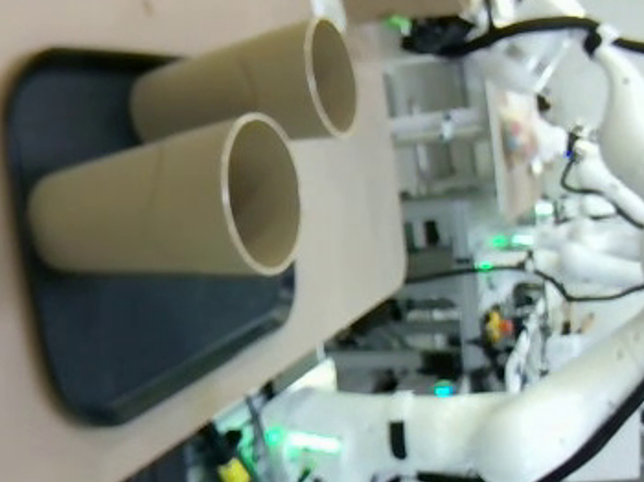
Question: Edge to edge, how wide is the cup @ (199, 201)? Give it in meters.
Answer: About 0.071 m.

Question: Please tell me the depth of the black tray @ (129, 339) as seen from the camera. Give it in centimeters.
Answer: About 48.7 cm.

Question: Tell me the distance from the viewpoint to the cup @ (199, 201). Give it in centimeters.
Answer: About 32.3 cm.

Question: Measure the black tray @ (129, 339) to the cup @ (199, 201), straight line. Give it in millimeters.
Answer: About 195 mm.

